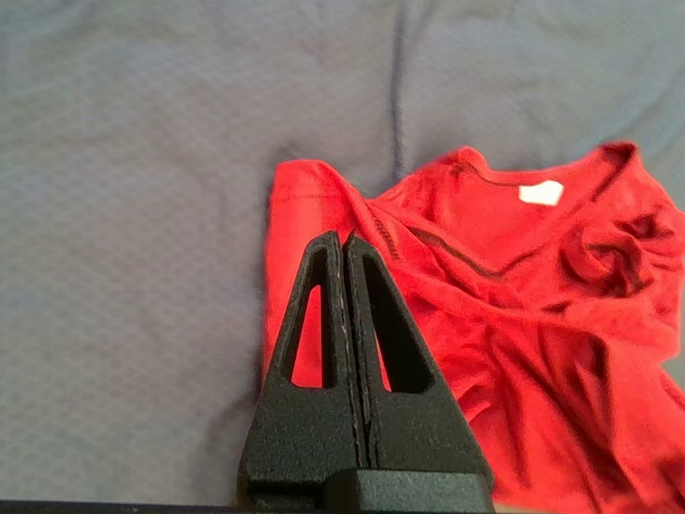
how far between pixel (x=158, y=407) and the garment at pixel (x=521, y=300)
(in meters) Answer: 0.219 m
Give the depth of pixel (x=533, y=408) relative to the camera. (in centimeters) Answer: 28.3 cm
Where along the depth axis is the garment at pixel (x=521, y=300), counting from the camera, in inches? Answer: 11.6 in
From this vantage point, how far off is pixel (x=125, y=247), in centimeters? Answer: 23.1 cm
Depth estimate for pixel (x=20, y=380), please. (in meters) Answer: 0.203 m
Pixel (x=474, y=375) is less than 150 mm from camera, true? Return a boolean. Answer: false
